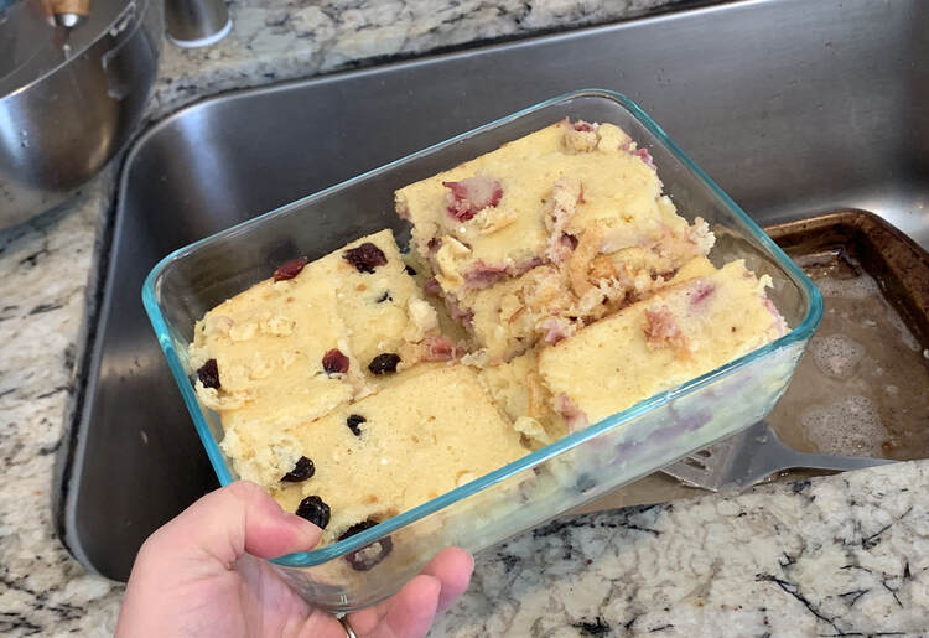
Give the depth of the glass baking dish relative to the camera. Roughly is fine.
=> about 36 cm
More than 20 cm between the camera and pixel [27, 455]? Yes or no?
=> yes
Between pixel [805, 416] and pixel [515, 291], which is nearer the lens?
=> pixel [515, 291]
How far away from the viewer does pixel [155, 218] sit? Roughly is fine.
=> about 52 cm
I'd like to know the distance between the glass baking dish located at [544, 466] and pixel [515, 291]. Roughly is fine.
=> about 6 cm
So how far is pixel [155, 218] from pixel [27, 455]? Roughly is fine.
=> about 14 cm
